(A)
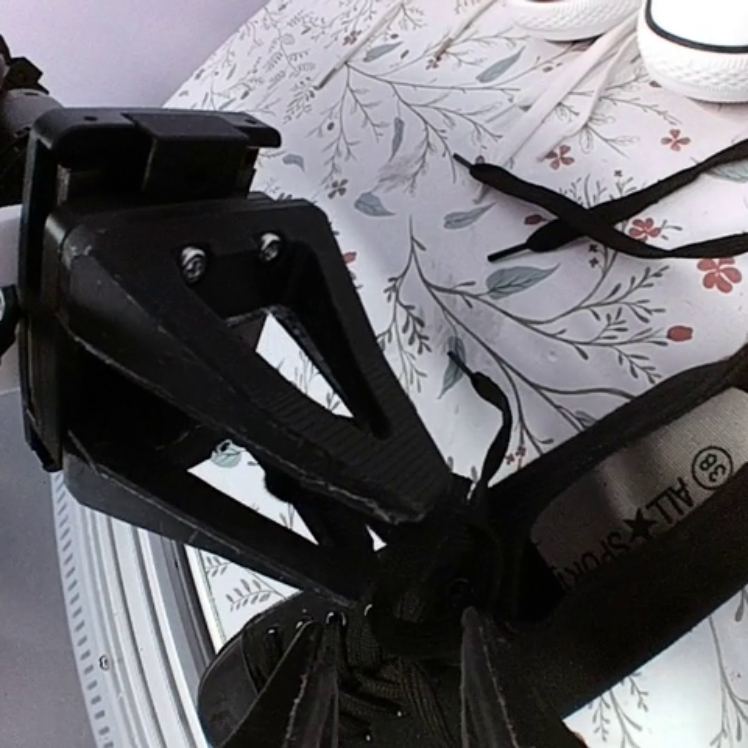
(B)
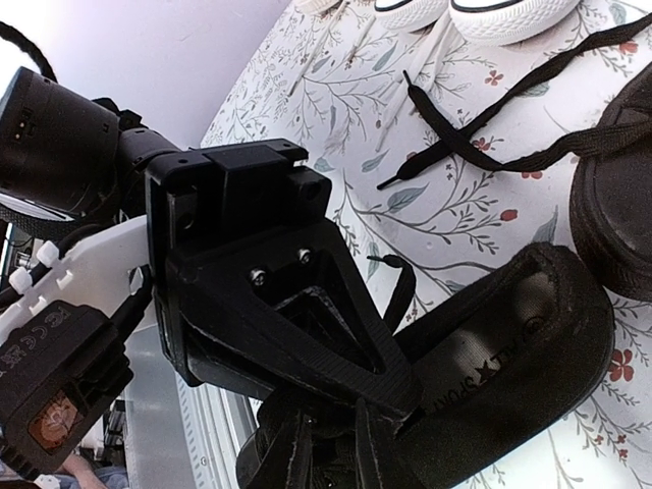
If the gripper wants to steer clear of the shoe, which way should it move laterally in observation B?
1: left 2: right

1: left

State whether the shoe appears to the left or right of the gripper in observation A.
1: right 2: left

1: right

